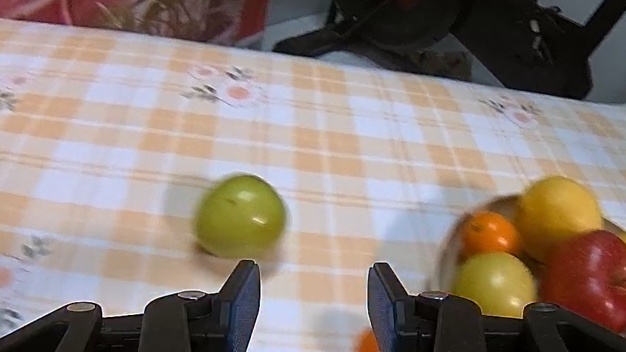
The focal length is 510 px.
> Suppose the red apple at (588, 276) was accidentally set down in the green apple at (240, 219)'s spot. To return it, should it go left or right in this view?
right
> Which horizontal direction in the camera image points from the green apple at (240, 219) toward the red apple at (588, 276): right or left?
right
